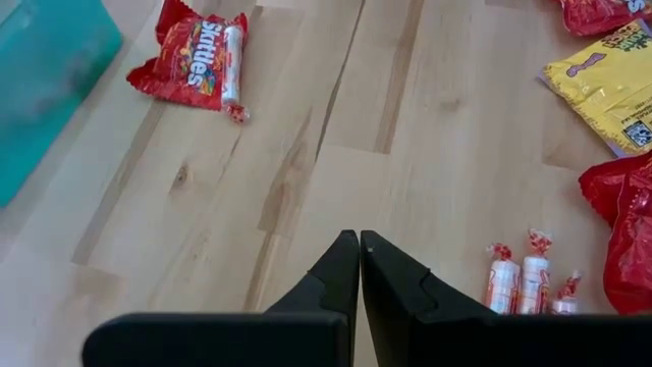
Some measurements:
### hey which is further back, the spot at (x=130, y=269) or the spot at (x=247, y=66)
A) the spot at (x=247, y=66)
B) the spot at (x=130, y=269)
A

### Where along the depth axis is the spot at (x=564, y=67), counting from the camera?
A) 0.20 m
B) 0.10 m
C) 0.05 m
A

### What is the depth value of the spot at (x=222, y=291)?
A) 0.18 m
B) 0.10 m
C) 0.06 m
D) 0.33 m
A

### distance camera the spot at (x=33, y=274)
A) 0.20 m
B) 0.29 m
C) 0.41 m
A

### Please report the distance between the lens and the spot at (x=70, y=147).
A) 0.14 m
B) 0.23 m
B

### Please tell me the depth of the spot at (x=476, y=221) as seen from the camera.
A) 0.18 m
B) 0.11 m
A

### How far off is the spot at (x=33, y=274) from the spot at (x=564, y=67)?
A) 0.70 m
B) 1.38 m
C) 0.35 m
C

